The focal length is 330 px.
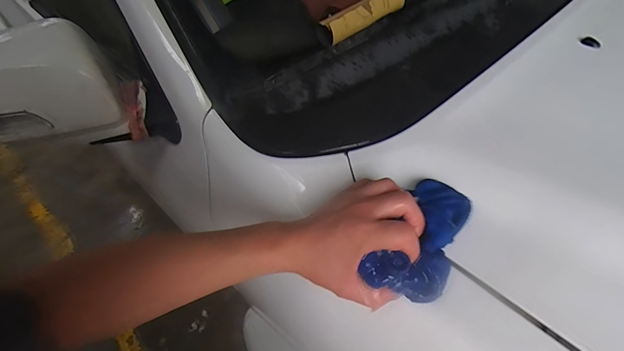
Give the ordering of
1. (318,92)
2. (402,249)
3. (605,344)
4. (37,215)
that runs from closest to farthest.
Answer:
(402,249) < (318,92) < (605,344) < (37,215)

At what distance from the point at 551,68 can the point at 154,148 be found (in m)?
0.68

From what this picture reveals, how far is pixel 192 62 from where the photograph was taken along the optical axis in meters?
0.48

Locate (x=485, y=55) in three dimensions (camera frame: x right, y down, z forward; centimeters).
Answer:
(26.4, -18.3, 50.9)

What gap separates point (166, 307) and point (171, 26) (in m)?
0.39

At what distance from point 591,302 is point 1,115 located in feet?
4.66

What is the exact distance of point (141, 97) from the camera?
545 mm

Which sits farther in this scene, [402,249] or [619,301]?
[619,301]

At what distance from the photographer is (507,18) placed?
22.21 inches

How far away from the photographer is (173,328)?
4.914 feet

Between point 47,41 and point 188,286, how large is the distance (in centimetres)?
48.7

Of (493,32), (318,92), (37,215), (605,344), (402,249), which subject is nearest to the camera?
(402,249)

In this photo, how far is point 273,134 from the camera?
469 mm

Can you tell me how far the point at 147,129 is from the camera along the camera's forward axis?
21.71 inches

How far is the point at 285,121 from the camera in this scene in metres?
0.47

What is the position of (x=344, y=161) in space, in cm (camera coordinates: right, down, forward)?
(4.0, -1.7, 41.0)

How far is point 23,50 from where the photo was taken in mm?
523

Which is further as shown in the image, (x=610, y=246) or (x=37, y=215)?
(x=37, y=215)

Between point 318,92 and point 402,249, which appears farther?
point 318,92

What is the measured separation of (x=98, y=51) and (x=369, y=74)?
0.50 m

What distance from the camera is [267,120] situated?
0.47 meters

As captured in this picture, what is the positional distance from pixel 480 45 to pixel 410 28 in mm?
113

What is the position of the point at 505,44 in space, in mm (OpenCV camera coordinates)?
(302, -206, 523)
